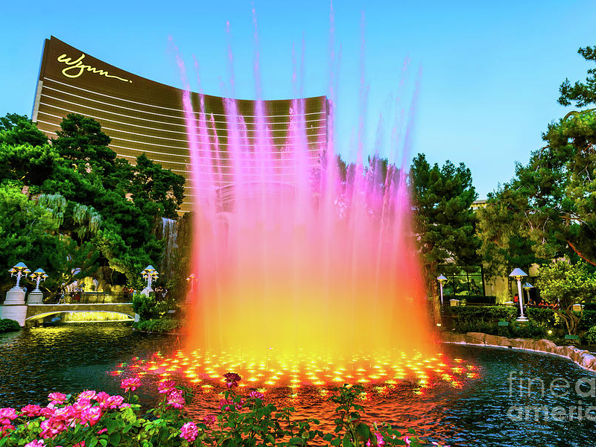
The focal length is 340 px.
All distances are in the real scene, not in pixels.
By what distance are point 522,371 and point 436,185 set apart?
43.2 feet

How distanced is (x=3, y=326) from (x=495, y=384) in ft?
70.7

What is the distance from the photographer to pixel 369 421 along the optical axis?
17.4 feet

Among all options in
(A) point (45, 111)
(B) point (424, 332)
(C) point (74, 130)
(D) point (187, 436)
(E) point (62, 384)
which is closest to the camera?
(D) point (187, 436)

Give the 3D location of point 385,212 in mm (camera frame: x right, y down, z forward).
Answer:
(5124, -627, 19901)

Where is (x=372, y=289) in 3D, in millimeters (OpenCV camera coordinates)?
(3073, 2722, 14099)

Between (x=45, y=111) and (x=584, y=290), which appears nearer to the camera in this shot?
(x=584, y=290)

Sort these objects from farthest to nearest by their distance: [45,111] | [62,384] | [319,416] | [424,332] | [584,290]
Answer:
[45,111] → [424,332] → [584,290] → [62,384] → [319,416]

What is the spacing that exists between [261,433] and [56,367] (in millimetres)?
9132

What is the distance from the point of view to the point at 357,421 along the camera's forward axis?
10.4 feet

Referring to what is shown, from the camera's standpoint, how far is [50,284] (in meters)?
24.1

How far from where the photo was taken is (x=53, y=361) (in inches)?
405

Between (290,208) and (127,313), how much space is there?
16623 millimetres

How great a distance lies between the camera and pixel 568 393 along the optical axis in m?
6.74

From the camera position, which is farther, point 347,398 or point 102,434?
point 347,398

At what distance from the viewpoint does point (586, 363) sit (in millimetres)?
9024

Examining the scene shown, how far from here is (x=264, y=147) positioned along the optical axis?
52.4ft

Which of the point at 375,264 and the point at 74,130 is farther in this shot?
the point at 74,130

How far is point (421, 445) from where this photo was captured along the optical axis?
2.53 meters

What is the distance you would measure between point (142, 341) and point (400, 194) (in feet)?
45.2

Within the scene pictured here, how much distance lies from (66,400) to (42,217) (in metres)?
24.2

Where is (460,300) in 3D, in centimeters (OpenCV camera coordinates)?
(1279, 608, 2669)

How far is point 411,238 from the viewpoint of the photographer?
830 inches
